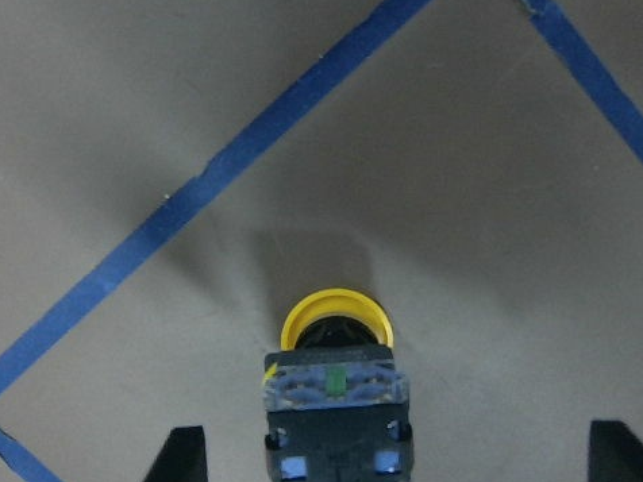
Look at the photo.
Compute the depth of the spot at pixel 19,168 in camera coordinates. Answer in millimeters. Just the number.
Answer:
210
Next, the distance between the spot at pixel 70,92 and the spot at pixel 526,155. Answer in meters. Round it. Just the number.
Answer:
0.15
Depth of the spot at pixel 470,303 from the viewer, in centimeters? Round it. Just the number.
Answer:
22
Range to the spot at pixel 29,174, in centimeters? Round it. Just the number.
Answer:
21
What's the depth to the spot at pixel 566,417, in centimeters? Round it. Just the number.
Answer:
23
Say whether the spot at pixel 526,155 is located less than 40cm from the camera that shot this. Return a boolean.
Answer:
true
